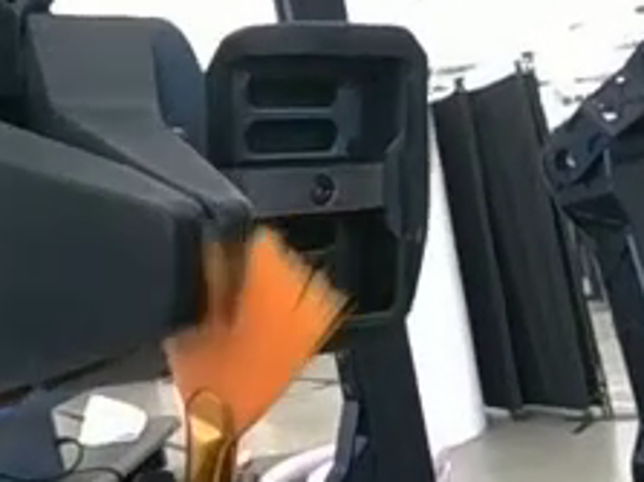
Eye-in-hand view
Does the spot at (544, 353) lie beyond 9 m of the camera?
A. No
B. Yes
A. No
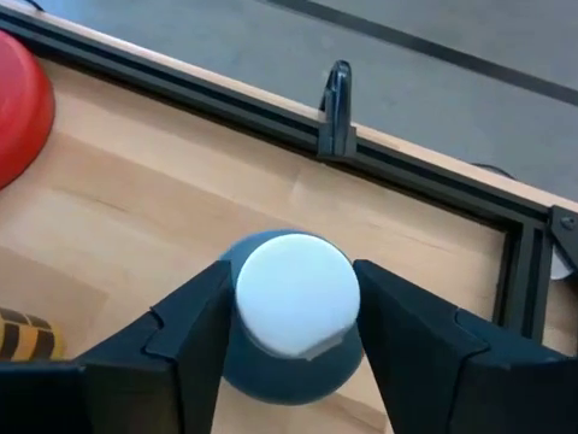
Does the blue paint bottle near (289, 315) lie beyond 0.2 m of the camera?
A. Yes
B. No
B. No
